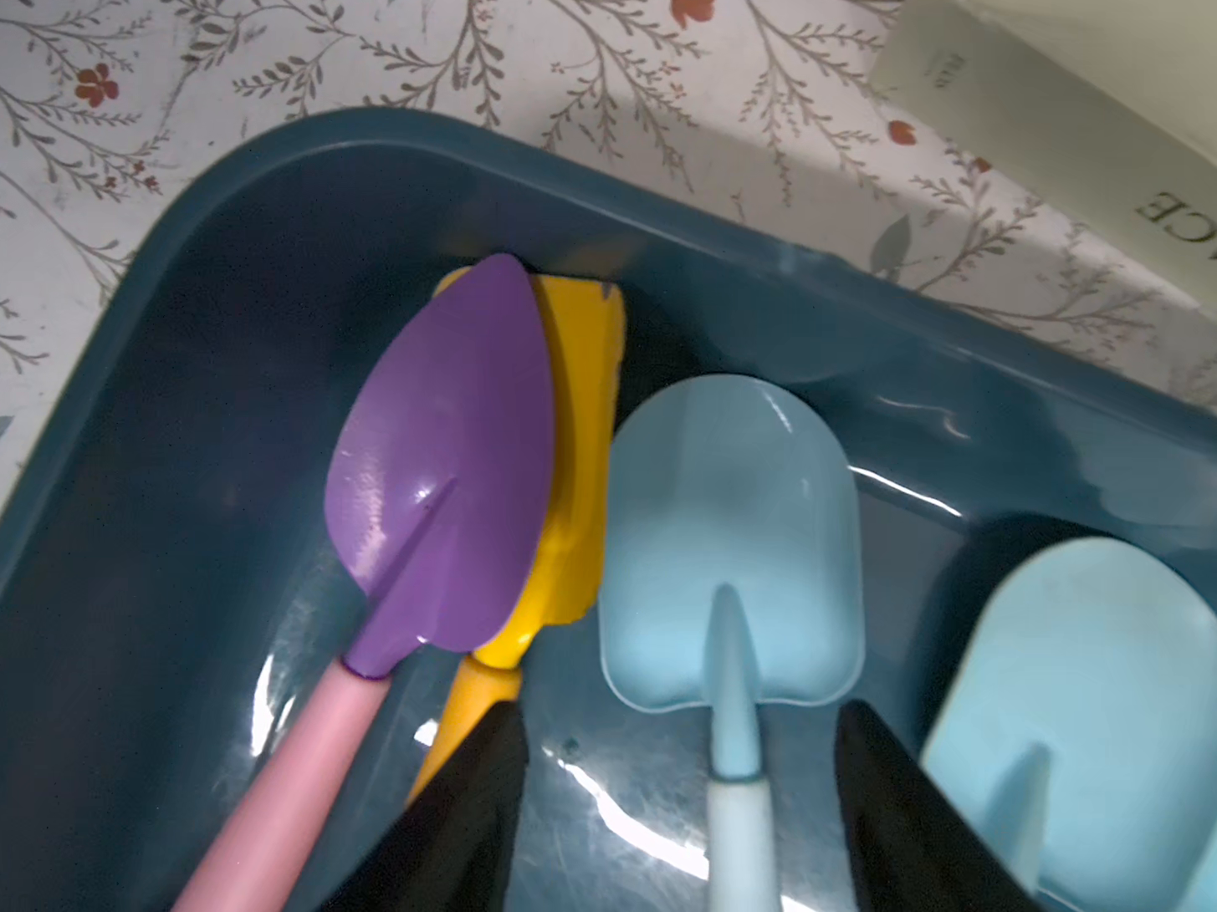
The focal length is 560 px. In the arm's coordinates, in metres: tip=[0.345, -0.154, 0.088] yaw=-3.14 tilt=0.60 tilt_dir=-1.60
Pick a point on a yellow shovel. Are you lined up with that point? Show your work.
Yellow shovel: at (585, 314)
Spot straight below the gripper: (671, 635)
Error right in the picture: about -0.021 m
Error up in the picture: about 0.077 m
Picture right, in the arm's axes = (cos(yaw), sin(yaw)) = (cos(-3.14), sin(-3.14)) = (-1.000, -0.002)
Picture up, in the arm's axes = (-sin(yaw), cos(yaw)) = (0.002, -1.000)
Move = error right * picture right + error up * picture up = -0.021 * (-1.000, -0.002) + 0.077 * (0.002, -1.000) = (0.021, -0.077) m
Goal = tip + move = (0.345, -0.154) + (0.021, -0.077) = (0.366, -0.231) m
Length of the move = sqrt(0.021^2 + (-0.077)^2) = 0.080 m
Lined up (within 0.02 m)? 0.080 >= 0.02, so no
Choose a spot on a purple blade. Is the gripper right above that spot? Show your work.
Purple blade: at (439, 478)
Spot straight below the gripper: (671, 635)
Error right in the picture: about -0.061 m
Error up in the picture: about 0.039 m
Picture right, in the arm's axes = (cos(yaw), sin(yaw)) = (cos(-3.14), sin(-3.14)) = (-1.000, -0.002)
Picture up, in the arm's axes = (-sin(yaw), cos(yaw)) = (0.002, -1.000)
Move = error right * picture right + error up * picture up = -0.061 * (-1.000, -0.002) + 0.039 * (0.002, -1.000) = (0.061, -0.039) m
Goal = tip + move = (0.345, -0.154) + (0.061, -0.039) = (0.406, -0.193) m
Length of the move = sqrt(0.061^2 + (-0.039)^2) = 0.072 m
Lined up (within 0.02 m)? 0.072 >= 0.02, so no
